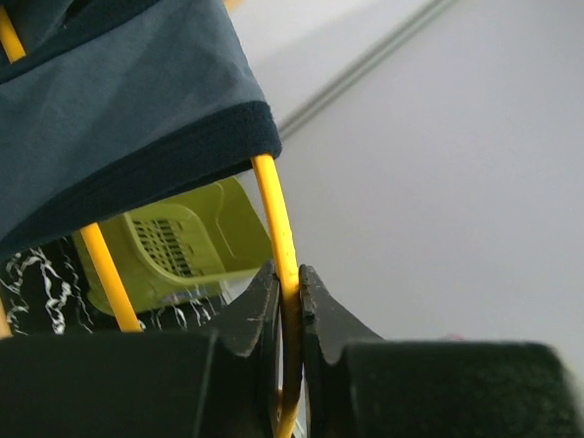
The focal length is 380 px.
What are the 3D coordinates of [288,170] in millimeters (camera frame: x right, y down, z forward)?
(-8, -118, 938)

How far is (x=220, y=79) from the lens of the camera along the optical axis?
0.119 metres

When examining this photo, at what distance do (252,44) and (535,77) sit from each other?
1.775 ft

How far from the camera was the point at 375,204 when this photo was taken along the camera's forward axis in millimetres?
848

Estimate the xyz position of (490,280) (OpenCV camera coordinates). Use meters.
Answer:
(0.396, 0.123, 0.751)

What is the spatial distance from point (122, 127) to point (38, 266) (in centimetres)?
58.9

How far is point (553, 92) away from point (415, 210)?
33.5 centimetres

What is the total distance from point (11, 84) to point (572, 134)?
84.2 centimetres

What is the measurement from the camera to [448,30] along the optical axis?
0.782 meters

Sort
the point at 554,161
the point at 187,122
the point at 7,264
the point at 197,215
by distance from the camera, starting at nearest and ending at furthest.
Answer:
the point at 187,122 → the point at 7,264 → the point at 554,161 → the point at 197,215

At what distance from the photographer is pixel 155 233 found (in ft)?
2.665

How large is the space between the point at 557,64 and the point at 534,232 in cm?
32.0

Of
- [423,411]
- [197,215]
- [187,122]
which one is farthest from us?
[197,215]

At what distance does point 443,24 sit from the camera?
78.7cm

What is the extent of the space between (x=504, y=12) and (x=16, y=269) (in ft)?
3.195

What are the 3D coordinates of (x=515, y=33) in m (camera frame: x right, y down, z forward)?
(0.438, -0.363, 0.731)

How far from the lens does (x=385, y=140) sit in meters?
0.839

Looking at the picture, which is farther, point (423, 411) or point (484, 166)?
point (484, 166)

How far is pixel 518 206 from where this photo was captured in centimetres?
73.0

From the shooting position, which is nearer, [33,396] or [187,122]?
[33,396]

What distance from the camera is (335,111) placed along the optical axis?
887 mm

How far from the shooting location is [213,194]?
0.931 meters

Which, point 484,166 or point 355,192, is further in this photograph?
point 355,192
